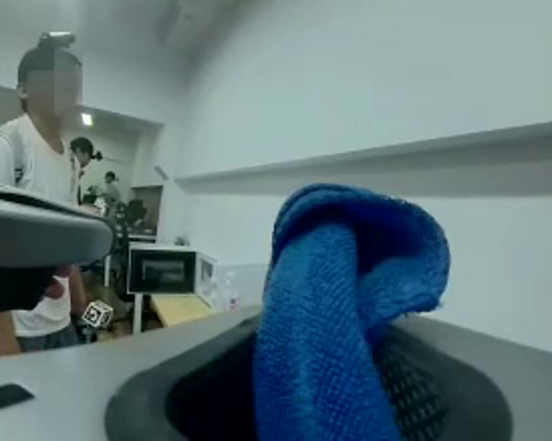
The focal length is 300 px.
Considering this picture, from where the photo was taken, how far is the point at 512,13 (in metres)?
0.505

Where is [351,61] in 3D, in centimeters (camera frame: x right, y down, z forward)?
(28.4, -60.4, 102.6)

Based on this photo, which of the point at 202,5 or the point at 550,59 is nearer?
the point at 550,59

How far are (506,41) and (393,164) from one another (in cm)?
57.3

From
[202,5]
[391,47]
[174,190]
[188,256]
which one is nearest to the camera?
[391,47]

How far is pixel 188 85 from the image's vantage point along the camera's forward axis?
3.318 metres

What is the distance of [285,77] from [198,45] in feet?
7.388

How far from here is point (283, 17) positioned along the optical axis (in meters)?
1.512

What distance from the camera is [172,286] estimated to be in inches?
65.29

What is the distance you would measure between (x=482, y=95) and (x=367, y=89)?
43.2 cm

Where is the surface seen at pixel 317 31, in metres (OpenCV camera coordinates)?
(0.179, -0.876, 1.221)

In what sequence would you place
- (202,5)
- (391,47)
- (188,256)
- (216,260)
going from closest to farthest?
(391,47), (216,260), (188,256), (202,5)

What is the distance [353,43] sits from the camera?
3.332 feet

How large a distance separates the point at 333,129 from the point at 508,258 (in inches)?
29.59

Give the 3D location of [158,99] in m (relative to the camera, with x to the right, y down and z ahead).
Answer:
(-1.396, -1.340, 3.247)

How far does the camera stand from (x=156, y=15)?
2744 millimetres

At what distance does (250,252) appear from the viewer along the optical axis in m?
1.975

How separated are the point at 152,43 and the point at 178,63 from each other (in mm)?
391

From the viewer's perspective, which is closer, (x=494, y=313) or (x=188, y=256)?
(x=494, y=313)

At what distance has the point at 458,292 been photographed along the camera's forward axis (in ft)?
2.724

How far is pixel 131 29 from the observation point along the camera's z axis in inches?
115.02

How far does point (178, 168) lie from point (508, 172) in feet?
10.194

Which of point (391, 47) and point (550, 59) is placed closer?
point (550, 59)
